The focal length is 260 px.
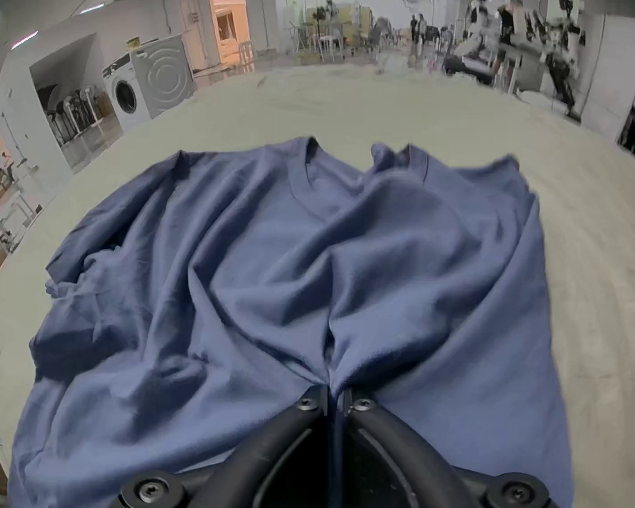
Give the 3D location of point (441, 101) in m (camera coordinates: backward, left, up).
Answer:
(-0.405, -0.232, 0.303)

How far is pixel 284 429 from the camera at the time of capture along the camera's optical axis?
6.8 cm

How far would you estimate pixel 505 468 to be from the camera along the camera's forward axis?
0.07 m

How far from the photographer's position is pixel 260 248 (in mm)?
173

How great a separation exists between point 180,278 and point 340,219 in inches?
4.55

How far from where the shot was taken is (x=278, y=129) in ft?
1.06

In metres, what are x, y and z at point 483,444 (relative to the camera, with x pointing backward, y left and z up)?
(-0.082, -0.079, -0.090)

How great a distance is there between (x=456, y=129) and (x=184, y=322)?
39.6 cm

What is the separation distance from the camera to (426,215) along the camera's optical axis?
0.17 metres

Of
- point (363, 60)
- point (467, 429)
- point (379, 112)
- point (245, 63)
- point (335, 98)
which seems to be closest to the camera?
point (467, 429)

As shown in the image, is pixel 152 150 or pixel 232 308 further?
pixel 152 150

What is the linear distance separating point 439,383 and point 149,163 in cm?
43.6

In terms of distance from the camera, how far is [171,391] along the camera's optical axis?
0.372 ft

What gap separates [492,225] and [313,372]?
15.4cm

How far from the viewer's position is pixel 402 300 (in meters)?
0.13

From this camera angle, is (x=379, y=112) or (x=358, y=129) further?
(x=379, y=112)

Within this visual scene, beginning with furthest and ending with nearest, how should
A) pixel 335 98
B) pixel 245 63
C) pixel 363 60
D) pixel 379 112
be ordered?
pixel 245 63 → pixel 363 60 → pixel 335 98 → pixel 379 112

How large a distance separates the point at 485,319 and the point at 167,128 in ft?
1.96

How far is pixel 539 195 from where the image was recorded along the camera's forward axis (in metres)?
0.20

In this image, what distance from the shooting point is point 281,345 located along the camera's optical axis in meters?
0.12

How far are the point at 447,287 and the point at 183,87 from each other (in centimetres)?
259.6

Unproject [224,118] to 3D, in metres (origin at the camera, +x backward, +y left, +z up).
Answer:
(-0.399, 0.167, 0.242)

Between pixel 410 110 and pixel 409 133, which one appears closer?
pixel 409 133
